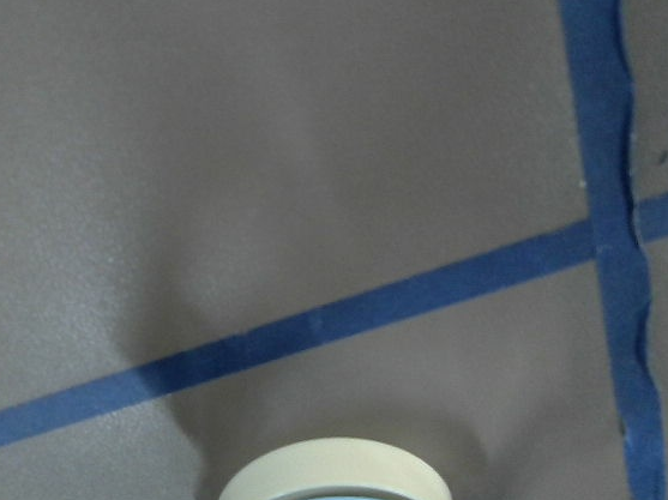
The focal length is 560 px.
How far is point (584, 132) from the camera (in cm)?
11.3
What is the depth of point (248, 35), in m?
0.102
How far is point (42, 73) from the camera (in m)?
0.105
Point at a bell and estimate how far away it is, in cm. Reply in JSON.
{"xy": [334, 493], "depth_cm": 12.9}
